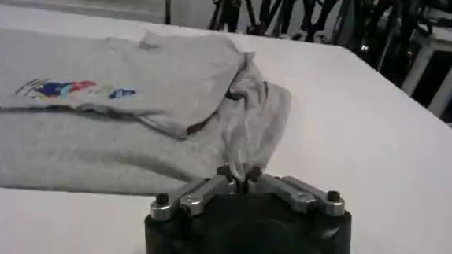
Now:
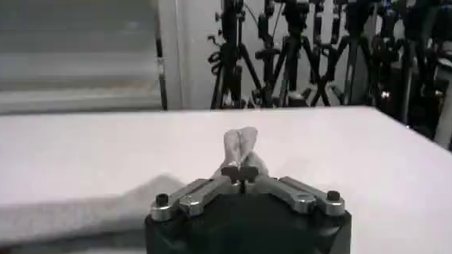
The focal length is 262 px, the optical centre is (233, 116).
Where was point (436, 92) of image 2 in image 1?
[408, 52]
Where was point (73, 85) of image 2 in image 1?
out of view
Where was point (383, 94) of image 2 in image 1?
[363, 47]
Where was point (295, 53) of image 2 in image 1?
out of view
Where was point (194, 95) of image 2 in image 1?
[190, 25]
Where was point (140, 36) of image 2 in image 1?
out of view
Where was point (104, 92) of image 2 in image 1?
[108, 6]
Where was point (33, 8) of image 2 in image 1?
out of view
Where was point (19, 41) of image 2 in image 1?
out of view
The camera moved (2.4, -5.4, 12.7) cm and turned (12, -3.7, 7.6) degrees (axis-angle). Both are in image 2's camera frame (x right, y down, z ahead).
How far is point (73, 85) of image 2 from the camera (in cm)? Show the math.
Match in image 1: out of view, so can't triangulate
Depth ≈ 107.2 cm
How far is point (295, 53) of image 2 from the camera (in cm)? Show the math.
Match in image 1: out of view, so can't triangulate
Depth ≈ 107.1 cm
